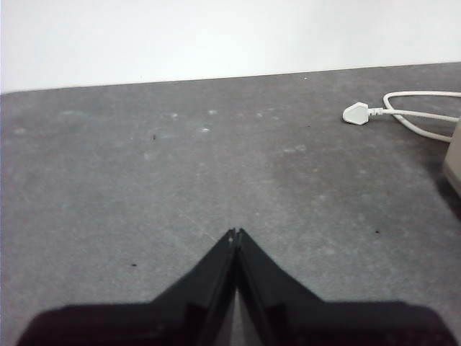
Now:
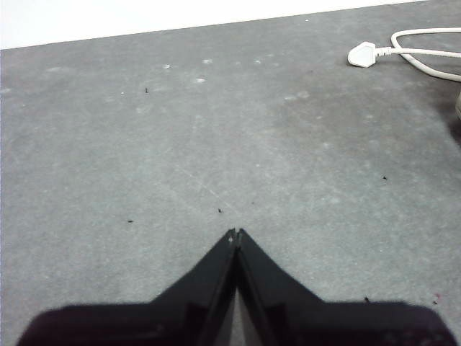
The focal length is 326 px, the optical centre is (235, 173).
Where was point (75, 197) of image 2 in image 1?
[82, 238]
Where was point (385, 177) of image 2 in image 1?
[377, 231]
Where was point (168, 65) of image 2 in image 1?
[175, 114]
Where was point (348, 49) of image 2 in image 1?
[343, 107]
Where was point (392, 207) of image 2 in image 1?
[385, 260]
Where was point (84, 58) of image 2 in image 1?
[97, 104]
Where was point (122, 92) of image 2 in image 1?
[132, 138]
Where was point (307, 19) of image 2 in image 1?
[305, 77]
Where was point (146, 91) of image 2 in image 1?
[154, 138]
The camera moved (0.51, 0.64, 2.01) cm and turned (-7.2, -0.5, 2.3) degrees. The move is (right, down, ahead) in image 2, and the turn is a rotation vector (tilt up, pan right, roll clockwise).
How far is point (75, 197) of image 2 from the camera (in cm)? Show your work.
Same point in image 1: (82, 238)
Lens distortion: small
Corrected for the turn = (82, 238) rotated by (7.2, 0.5, -2.3) degrees = (90, 202)
Shift in x = 90 - 75 = 15 px
Pixels from centre = 90 - 235 = -145 px
Depth = (focal length · move right - pixels from centre · move ahead) / shift = (326 · 0.51 - (-145) · 2.01) / 15 = (166.26 - (-291.45)) / 15 = 457.71 / 15 = 30.5 cm
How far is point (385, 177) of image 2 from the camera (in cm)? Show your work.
Same point in image 1: (377, 231)
Lens distortion: small
Corrected for the turn = (377, 231) rotated by (7.2, 0.5, -2.3) degrees = (380, 184)
Shift in y = 184 - 177 = 7 px, too small to triangulate
Depth by eye ≈ 29.0 cm
